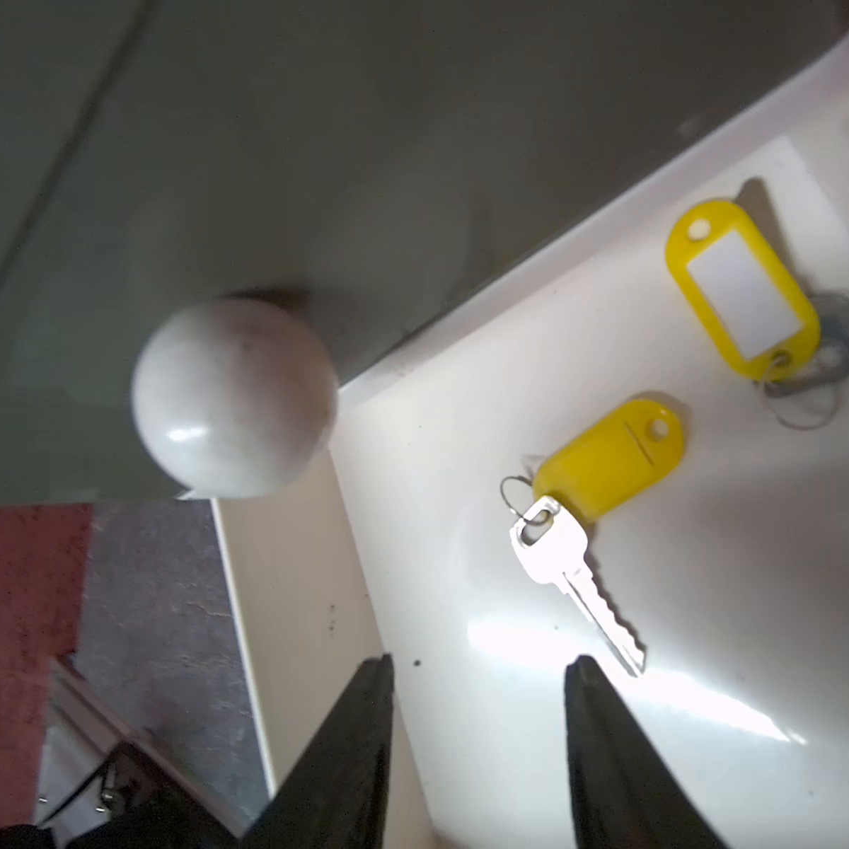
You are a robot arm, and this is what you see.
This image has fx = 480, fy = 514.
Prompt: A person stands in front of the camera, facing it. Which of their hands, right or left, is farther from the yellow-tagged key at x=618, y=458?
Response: right

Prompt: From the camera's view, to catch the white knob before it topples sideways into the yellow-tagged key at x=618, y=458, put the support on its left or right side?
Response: right

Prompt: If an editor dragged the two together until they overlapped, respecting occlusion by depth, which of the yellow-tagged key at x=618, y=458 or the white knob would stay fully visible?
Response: the white knob

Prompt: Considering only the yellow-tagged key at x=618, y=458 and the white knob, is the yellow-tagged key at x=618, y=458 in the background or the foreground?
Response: the background

